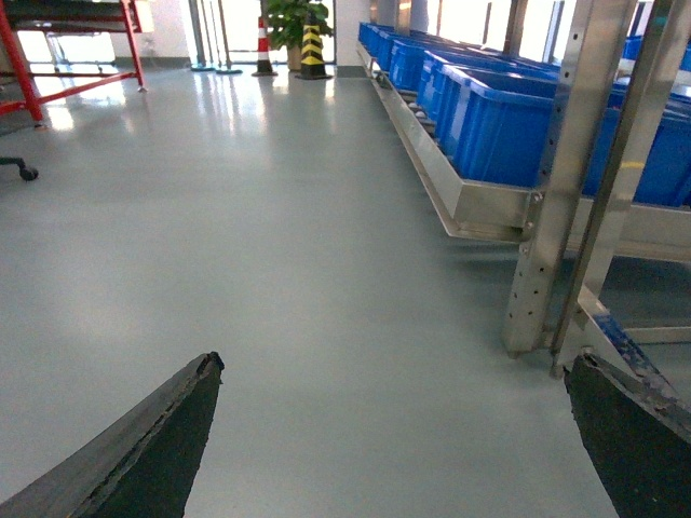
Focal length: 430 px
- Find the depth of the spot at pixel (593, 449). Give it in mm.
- 90 mm
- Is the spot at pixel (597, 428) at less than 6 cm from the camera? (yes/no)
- no
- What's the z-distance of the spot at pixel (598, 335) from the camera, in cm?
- 68.7 cm
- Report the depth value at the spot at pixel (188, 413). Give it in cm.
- 8.7 cm
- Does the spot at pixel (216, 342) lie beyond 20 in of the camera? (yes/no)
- yes
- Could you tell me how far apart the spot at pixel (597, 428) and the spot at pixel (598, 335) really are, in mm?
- 694 mm
